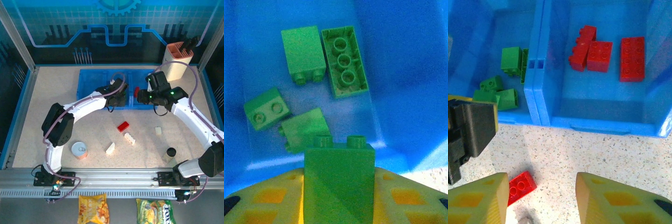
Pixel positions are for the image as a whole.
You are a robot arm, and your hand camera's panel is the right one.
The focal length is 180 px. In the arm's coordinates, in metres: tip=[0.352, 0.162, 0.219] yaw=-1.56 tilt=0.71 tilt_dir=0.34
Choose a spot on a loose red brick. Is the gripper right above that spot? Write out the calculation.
Loose red brick: pixel (521, 186)
Spot straight below the gripper: (576, 161)
Offset right in the image ~ -0.085 m
Offset up in the image ~ -0.037 m
Image right, in the arm's axes = (cos(yaw), sin(yaw)) = (cos(-1.56), sin(-1.56)) = (0.011, -1.000)
Image up, in the arm's axes = (-sin(yaw), cos(yaw)) = (1.000, 0.011)
Move = offset right * image right + offset up * image up = -0.085 * (0.011, -1.000) + (-0.037) * (1.000, 0.011) = (-0.038, 0.085) m
Target = tip + move = (0.352, 0.162) + (-0.038, 0.085) = (0.314, 0.247) m
Length of the move = sqrt((-0.038)**2 + 0.085**2) = 0.093 m
Lined up (within 0.02 m)? 0.093 >= 0.02, so no
